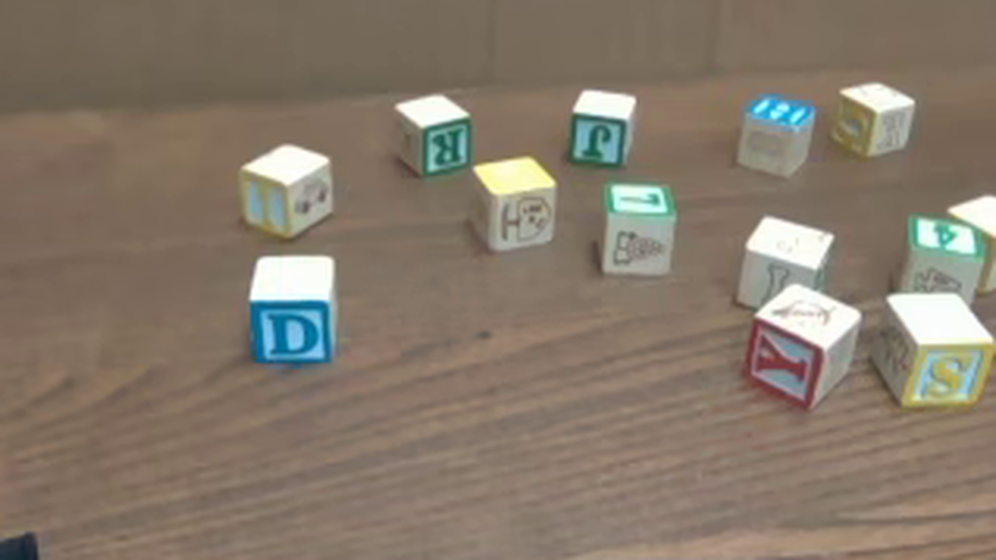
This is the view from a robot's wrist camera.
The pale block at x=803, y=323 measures 1.4 inches across.
